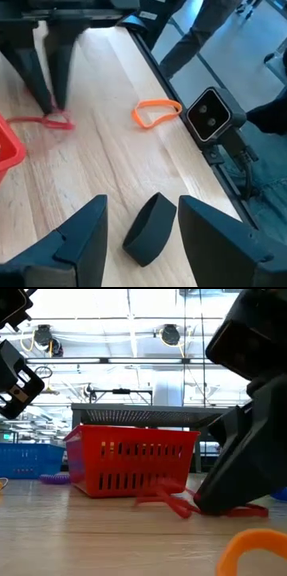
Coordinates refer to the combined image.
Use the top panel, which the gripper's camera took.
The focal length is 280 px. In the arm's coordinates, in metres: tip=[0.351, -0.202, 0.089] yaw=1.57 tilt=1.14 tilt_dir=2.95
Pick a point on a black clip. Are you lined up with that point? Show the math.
Black clip: at (148, 229)
Spot straight below the gripper: (79, 279)
Gap right in the image ≈ 0.038 m
Gap up in the image ≈ 0.030 m
Image right, in the arm's axes = (cos(yaw), sin(yaw)) = (cos(1.57), sin(1.57)) = (0.001, 1.000)
Image up, in the arm's axes = (-sin(yaw), cos(yaw)) = (-1.000, 0.001)
Move = gap right × image right + gap up × image up = 0.038 × (0.001, 1.000) + 0.030 × (-1.000, 0.001) = (-0.030, 0.038) m
New position = tip + move = (0.351, -0.202) + (-0.030, 0.038) = (0.321, -0.164) m
Distance to move = √((-0.030)² + 0.038²) = 0.048 m
Lined up (within 0.02 m)? 0.048 ≥ 0.02, so no
